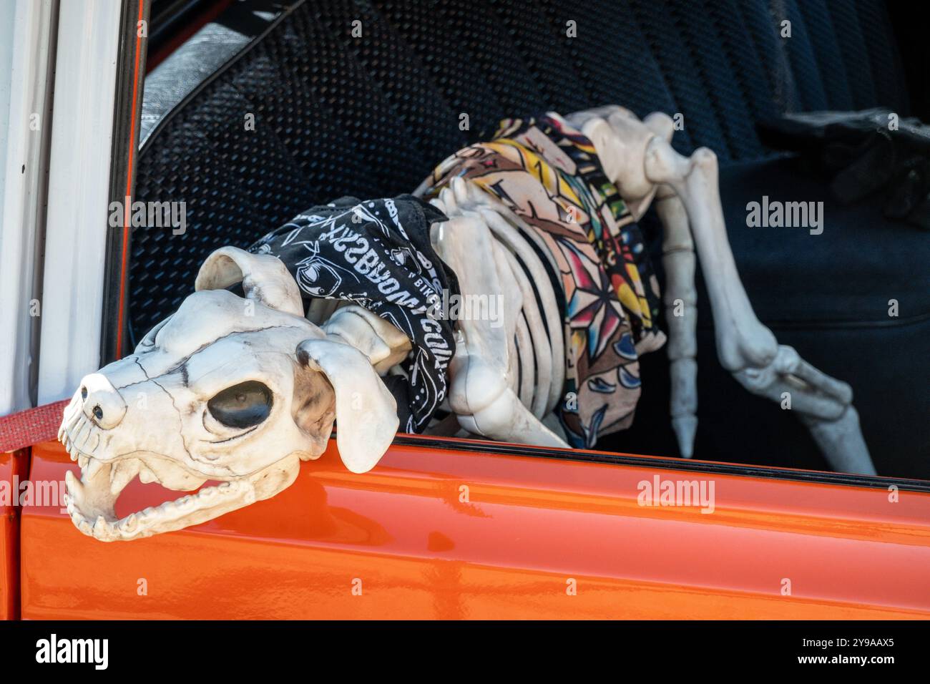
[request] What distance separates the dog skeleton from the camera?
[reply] roughly 91.2 centimetres
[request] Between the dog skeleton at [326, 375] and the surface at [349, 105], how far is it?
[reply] roughly 59.8 centimetres
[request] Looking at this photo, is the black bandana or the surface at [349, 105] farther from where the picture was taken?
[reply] the surface at [349, 105]
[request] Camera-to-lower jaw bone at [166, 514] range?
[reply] roughly 89.2 centimetres
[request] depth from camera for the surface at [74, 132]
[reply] roughly 96.7 centimetres
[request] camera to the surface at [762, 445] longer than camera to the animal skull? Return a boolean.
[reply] true
